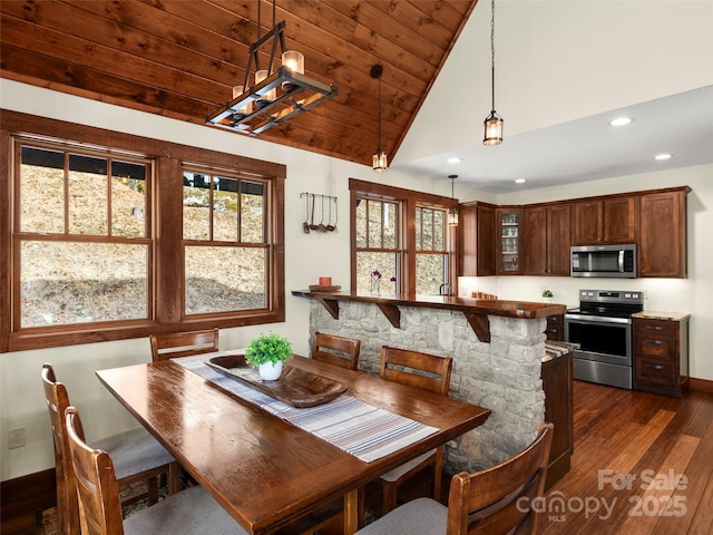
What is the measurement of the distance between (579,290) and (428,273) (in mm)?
2230

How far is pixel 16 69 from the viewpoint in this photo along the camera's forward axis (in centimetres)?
255

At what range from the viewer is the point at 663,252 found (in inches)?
191

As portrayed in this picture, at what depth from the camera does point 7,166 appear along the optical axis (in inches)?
101

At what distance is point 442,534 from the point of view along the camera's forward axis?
1.44 meters

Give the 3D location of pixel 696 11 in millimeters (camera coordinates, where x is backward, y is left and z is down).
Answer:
(-2691, -2262, -1700)

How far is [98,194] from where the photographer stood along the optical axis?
3.01 m

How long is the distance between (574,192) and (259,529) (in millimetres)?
6226

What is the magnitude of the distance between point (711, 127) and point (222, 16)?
13.5ft

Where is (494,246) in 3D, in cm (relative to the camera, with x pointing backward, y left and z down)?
(-621, -211, -32)

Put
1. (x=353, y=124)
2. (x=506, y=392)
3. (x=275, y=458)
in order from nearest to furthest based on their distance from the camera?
1. (x=275, y=458)
2. (x=506, y=392)
3. (x=353, y=124)

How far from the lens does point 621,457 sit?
315 centimetres

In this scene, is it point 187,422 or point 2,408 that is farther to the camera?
point 2,408

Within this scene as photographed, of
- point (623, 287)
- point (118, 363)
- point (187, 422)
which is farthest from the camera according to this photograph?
point (623, 287)

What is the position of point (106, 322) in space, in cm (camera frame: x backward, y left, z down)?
(-303, 187, 41)

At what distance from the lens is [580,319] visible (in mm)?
5180

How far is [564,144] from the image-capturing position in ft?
12.9

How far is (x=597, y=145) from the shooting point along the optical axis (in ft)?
13.1

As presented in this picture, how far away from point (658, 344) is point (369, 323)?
357 cm

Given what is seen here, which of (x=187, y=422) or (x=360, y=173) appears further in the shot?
(x=360, y=173)

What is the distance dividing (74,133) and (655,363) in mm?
6044

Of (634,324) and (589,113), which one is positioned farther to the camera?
(634,324)

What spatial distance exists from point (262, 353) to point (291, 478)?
0.94 m
